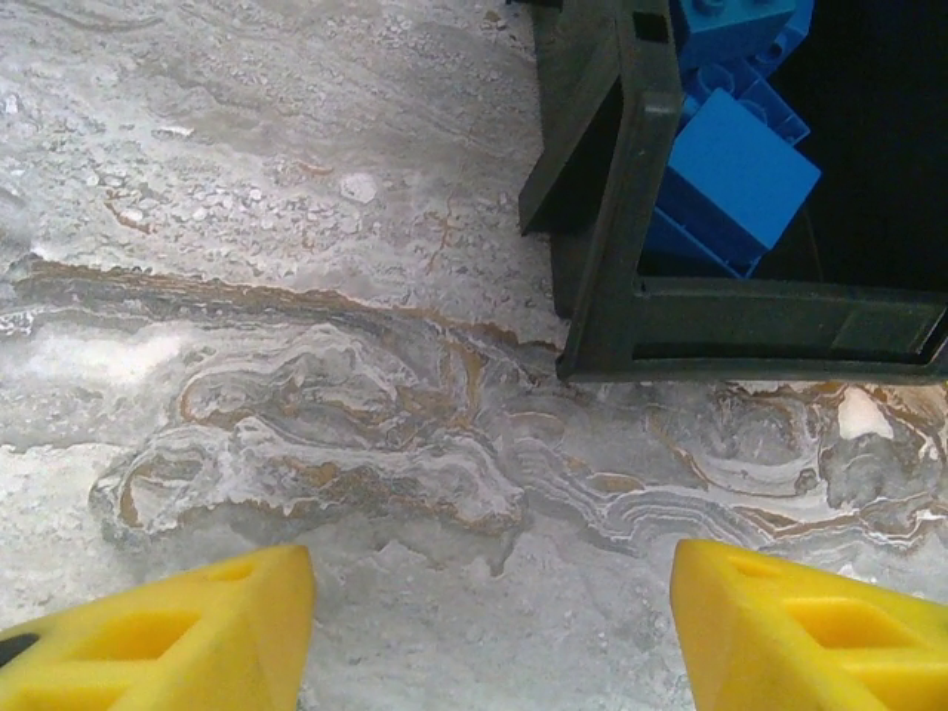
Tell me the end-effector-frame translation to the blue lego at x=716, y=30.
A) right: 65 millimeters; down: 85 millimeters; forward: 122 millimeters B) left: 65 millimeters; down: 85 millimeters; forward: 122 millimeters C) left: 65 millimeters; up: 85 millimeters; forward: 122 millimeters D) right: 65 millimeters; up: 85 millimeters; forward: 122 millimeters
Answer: D)
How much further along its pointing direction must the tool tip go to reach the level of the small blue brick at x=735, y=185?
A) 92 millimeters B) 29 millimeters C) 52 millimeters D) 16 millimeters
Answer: A)
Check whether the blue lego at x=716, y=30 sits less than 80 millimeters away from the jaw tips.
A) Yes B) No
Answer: B)
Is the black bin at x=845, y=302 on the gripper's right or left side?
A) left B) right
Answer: B)
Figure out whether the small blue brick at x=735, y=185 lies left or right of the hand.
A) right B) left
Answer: A)
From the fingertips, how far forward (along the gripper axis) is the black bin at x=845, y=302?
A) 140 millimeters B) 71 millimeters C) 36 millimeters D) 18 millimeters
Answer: B)
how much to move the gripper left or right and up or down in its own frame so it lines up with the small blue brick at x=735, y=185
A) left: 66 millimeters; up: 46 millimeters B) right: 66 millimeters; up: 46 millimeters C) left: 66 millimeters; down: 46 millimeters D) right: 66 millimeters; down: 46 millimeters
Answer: B)
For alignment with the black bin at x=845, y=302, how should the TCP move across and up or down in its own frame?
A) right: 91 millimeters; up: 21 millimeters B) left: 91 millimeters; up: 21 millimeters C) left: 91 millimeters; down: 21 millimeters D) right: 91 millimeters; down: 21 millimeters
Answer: A)
